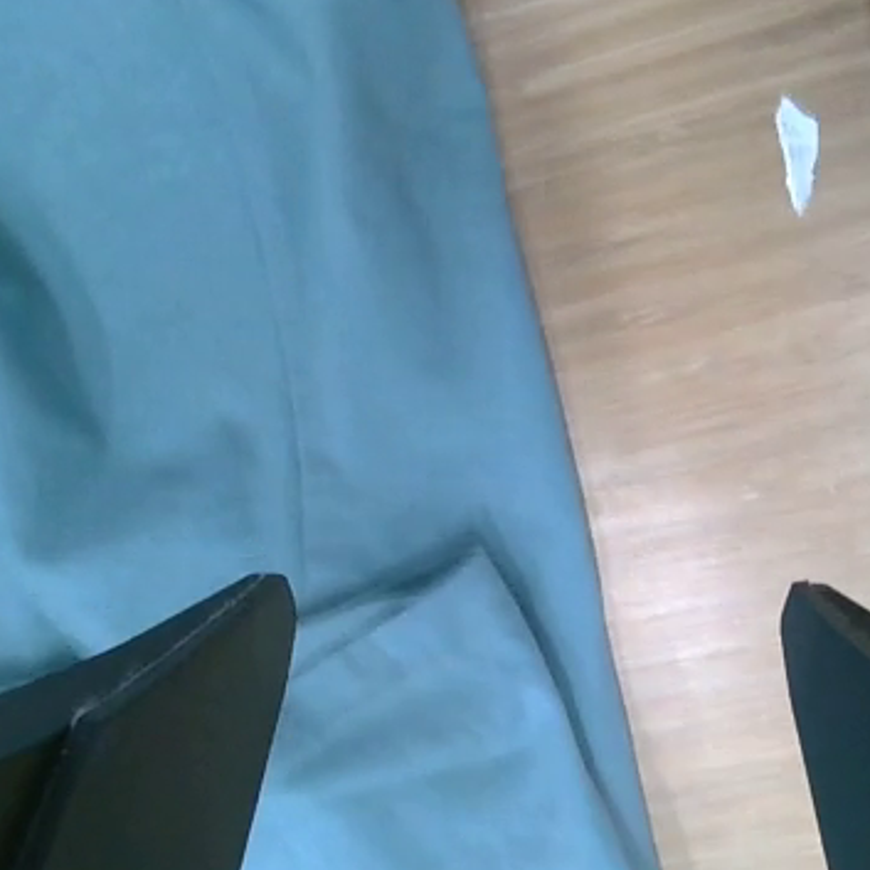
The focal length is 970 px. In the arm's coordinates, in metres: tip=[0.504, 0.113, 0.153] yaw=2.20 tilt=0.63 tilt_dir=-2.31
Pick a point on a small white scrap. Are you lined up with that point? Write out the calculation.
Small white scrap: at (799, 126)
Spot straight below the gripper: (603, 420)
Gap right in the image: about 0.049 m
Gap up in the image: about 0.079 m
Image right, in the arm's axes = (cos(yaw), sin(yaw)) = (cos(2.20), sin(2.20)) = (-0.589, 0.808)
Image up, in the arm's axes = (-sin(yaw), cos(yaw)) = (-0.808, -0.589)
Move = gap right * image right + gap up * image up = 0.049 * (-0.589, 0.808) + 0.079 * (-0.808, -0.589) = (-0.093, -0.007) m
Goal = tip + move = (0.504, 0.113) + (-0.093, -0.007) = (0.411, 0.106) m
Length of the move = sqrt((-0.093)^2 + (-0.007)^2) = 0.093 m
Lined up (within 0.02 m)? 0.093 >= 0.02, so no
